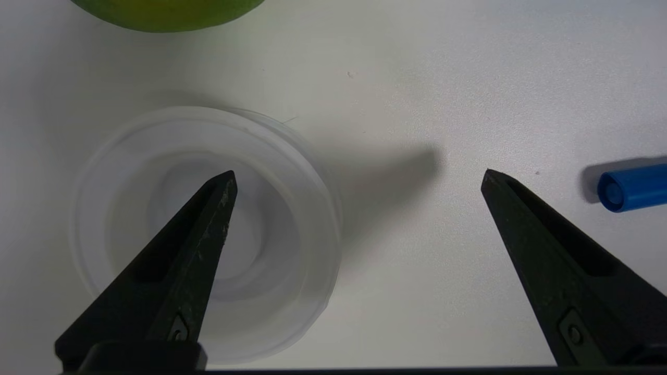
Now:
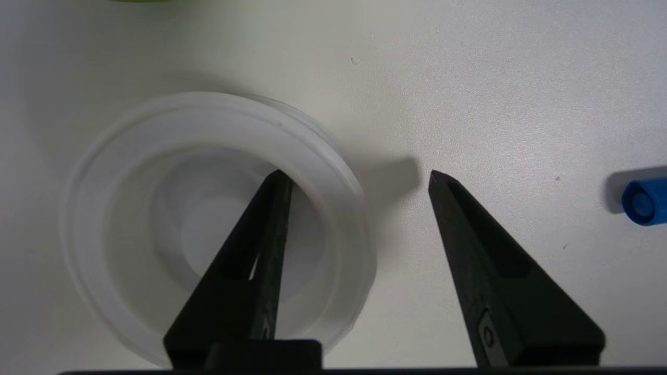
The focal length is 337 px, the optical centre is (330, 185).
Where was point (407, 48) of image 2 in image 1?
[396, 62]
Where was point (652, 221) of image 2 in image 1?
[622, 207]
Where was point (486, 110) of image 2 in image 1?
[469, 114]
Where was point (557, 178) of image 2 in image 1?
[537, 172]
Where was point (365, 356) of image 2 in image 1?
[369, 344]
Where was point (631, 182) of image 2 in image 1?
[604, 174]
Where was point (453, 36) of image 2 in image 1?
[436, 50]
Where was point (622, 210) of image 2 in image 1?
[598, 200]
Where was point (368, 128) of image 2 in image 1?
[365, 133]
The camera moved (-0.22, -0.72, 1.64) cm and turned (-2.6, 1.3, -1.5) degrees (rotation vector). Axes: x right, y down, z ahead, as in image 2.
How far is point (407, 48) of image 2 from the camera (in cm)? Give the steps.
Same point in image 1: (396, 62)
Lens distortion: small
Corrected for the turn = (396, 62) rotated by (2.6, -1.3, 1.5) degrees = (393, 47)
Disparity in x = 393 − 407 = -14 px
Pixels from centre = 393 − 330 = 63 px
Depth = (focal length × move right − pixels from centre × move ahead) / disparity = (337 × (-0.22) − 63 × 1.64) / (-14) = (-74.14 − 103.32) / (-14) = -177.46 / (-14) = 12.7 cm
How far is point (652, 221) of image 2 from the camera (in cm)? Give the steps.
Same point in image 1: (622, 207)
Lens distortion: small
Corrected for the turn = (622, 207) rotated by (2.6, -1.3, 1.5) degrees = (608, 199)
Disparity in x = 608 − 652 = -44 px
Pixels from centre = 608 − 330 = 278 px
Depth = (focal length × move right − pixels from centre × move ahead) / disparity = (337 × (-0.22) − 278 × 1.64) / (-44) = (-74.14 − 455.92) / (-44) = -530.06 / (-44) = 12.0 cm
